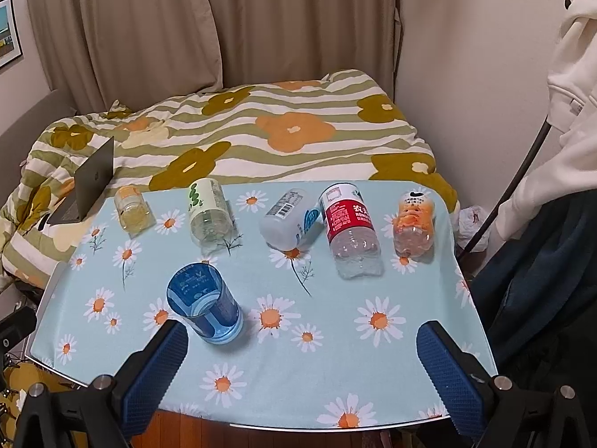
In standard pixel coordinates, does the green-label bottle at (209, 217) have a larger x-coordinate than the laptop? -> yes
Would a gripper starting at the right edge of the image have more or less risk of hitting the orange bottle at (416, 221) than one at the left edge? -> more
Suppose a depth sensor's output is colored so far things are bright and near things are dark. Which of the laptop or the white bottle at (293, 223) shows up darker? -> the white bottle
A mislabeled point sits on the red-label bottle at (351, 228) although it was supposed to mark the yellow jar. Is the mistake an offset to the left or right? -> right
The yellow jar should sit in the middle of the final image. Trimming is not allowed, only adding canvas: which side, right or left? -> left
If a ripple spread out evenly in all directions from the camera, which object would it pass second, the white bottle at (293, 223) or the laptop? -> the laptop
